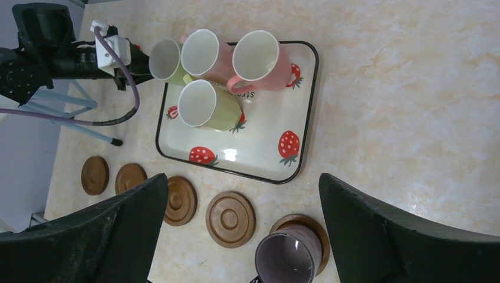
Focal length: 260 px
<question>How far ahead of your fingertips is the strawberry-print tray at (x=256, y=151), counting only the way the gripper faces?
[1] 8.9 cm [2] 14.3 cm [3] 23.1 cm</question>
<answer>3</answer>
<question>whats the distance to the pink mug at (x=261, y=58) from the gripper fingers
[1] 16.7 cm [2] 32.8 cm</question>
<answer>2</answer>
<question>lateral delta fingertips to the light green cup at (x=209, y=109)
[1] 6.6 cm to the left [2] 6.6 cm to the right</question>
<answer>1</answer>
